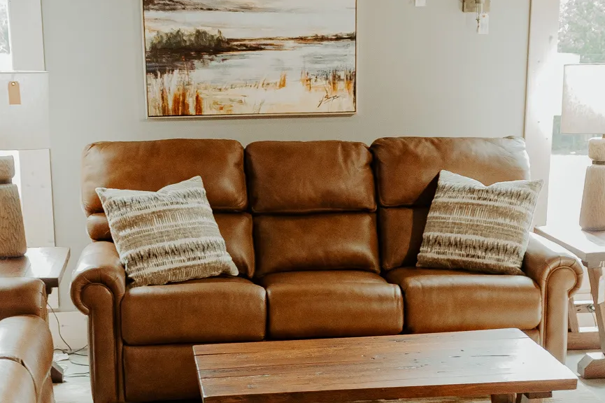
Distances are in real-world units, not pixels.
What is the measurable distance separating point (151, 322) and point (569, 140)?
8.21 ft

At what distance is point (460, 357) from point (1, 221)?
196 centimetres

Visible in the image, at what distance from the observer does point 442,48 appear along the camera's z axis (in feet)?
16.1

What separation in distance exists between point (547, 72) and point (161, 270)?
2.23 metres

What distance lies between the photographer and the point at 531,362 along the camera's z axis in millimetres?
3114

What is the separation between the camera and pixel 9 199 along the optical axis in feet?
13.3

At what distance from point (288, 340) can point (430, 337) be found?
57 cm

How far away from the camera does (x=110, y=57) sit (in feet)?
15.5

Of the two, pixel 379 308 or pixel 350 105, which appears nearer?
pixel 379 308

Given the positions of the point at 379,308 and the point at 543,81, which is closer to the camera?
the point at 379,308

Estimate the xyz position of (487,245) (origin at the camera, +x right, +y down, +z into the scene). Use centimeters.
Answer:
(78, 19, 419)

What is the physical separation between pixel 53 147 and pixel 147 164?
62cm

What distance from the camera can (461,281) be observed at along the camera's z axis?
4.04 m

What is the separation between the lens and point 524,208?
14.0ft

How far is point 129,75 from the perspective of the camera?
4746mm

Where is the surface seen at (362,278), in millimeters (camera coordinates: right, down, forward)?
(250, 320, 4124)

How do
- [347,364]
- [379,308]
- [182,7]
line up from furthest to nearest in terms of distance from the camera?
[182,7] → [379,308] → [347,364]

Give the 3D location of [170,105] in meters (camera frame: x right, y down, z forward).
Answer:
(-0.62, -0.44, 4.75)

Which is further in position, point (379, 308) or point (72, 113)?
point (72, 113)

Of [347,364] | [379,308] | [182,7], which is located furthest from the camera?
[182,7]

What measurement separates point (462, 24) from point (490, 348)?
2.12 metres

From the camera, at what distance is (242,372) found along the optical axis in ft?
9.98

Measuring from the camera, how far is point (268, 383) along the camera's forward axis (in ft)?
9.58
